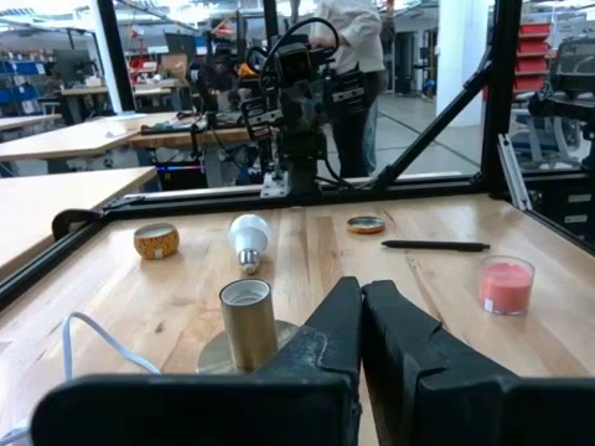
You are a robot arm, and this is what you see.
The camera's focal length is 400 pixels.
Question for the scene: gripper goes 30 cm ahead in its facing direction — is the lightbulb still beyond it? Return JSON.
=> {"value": true}
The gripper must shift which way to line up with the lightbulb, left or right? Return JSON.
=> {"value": "left"}
